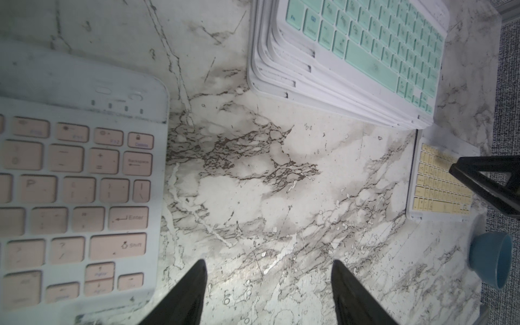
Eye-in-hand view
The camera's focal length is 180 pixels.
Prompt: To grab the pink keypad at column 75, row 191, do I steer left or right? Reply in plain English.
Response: Left, judging by the image.

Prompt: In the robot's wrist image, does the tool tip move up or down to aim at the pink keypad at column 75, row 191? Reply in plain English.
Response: Up from the camera's view.

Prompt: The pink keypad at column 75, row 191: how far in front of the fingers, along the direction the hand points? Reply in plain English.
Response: Approximately 2.6 cm.

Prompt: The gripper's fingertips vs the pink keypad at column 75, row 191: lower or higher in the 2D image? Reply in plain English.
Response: In the 2D image, the gripper's fingertips appear lower than the pink keypad at column 75, row 191.

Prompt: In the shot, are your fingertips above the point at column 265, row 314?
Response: Yes.

